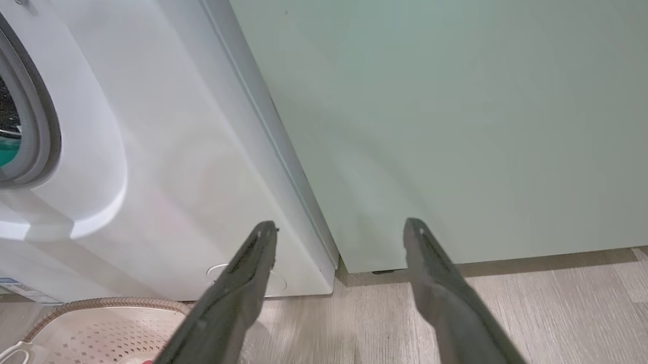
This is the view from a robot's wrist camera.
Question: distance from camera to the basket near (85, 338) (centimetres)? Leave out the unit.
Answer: 47.1

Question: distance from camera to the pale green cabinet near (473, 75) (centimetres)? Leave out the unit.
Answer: 20.5

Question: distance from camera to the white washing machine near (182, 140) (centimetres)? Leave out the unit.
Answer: 26.0

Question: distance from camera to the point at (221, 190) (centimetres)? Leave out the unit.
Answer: 30.6

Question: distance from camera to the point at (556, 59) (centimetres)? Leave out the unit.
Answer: 19.2

